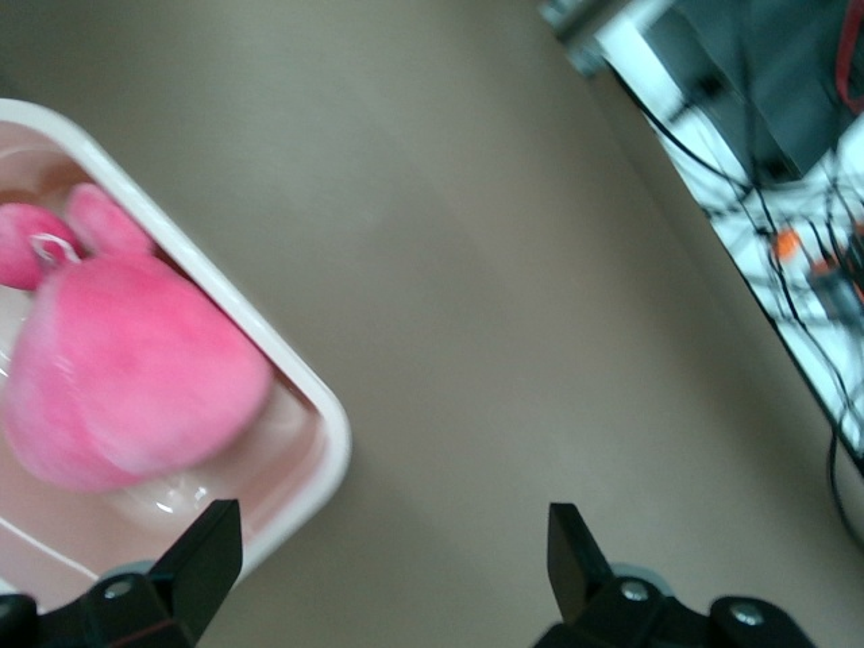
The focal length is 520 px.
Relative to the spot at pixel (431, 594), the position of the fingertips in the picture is higher.
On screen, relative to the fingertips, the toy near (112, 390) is higher.
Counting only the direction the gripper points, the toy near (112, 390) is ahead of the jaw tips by 15.9 centimeters.
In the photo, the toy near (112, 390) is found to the left of the gripper.
